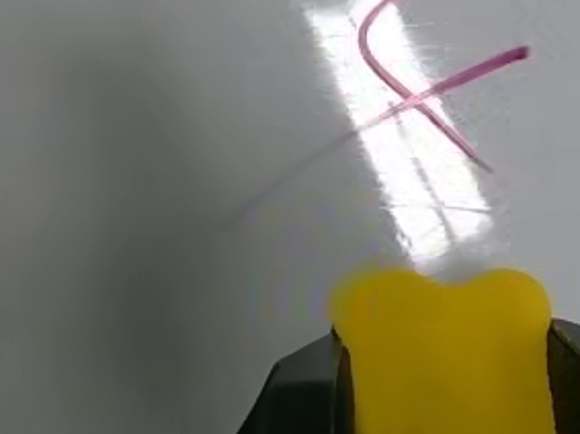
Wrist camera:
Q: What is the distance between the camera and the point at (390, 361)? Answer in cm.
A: 9.4cm
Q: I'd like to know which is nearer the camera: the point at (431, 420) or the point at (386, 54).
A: The point at (431, 420)
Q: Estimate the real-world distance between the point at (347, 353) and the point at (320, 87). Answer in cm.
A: 7.3cm
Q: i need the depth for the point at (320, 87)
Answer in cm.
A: 15.5cm
